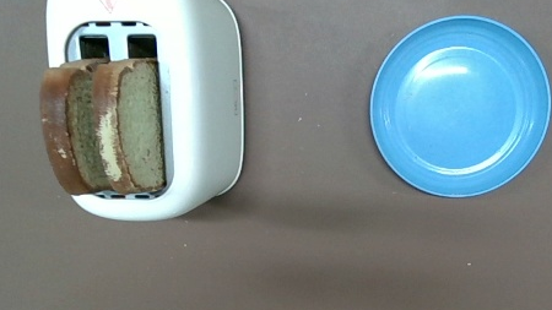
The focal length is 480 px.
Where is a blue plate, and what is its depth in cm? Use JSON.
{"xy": [460, 92], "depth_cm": 53.7}
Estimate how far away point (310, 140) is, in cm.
56.3
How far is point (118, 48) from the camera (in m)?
0.398
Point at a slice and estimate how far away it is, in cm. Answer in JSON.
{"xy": [128, 109], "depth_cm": 35.6}
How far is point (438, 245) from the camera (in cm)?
58.2
